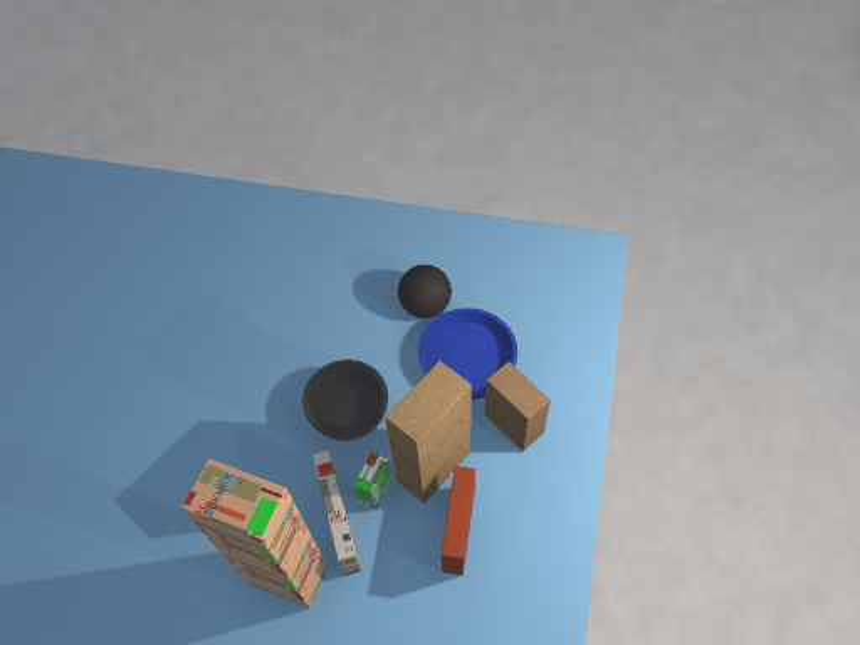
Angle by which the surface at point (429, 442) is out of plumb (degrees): 1 deg
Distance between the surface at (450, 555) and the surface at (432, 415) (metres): 0.153 metres
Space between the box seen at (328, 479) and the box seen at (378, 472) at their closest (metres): 0.016 metres
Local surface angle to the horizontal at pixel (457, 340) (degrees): 0 deg
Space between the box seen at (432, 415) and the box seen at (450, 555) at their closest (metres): 0.013 metres
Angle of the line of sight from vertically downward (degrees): 30 deg
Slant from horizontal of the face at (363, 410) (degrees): 0 deg
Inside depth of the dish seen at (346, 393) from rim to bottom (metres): 0.031 metres
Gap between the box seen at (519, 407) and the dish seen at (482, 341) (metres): 0.008 metres
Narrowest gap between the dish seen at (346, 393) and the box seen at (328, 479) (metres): 0.027 metres
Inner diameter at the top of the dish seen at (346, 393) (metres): 0.094 metres
